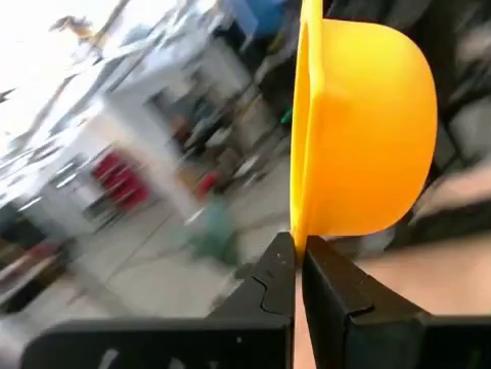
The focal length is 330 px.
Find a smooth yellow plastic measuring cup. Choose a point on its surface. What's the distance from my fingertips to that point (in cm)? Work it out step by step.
Where the fingertips would meet: pixel (302, 245), depth: about 11.0 cm
Smooth yellow plastic measuring cup: pixel (365, 106), depth: about 9.3 cm
Forward = object depth - fingertip depth = 9.3 - 11.0 = -1.7 cm
Right of the fingertips: about 1.6 cm
Down from the fingertips: about -4.2 cm
Total distance = sqrt(forward^2 + right^2 + down^2) = sqrt((-1.7)^2 + 1.6^2 + (-4.2)^2) = 4.8 cm
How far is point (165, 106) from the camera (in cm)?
496.9
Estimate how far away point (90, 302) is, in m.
2.837
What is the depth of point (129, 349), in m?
0.036
